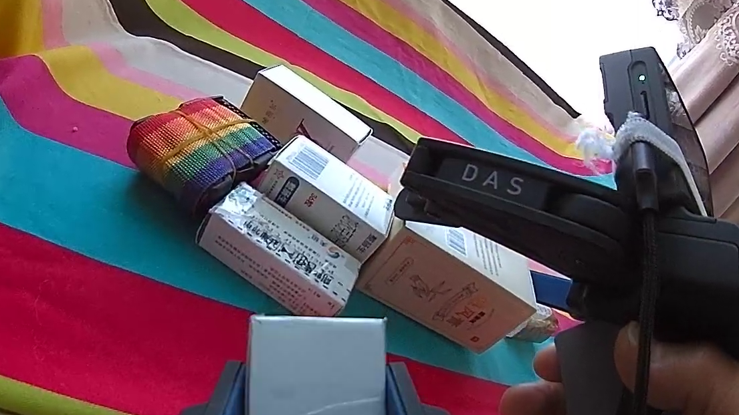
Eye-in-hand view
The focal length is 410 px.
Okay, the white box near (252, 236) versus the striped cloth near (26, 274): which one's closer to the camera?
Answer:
the striped cloth
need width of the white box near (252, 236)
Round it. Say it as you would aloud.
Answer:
four centimetres
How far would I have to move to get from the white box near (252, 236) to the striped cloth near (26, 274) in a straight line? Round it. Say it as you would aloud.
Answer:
ten centimetres
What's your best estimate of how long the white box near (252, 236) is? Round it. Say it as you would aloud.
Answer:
seven centimetres
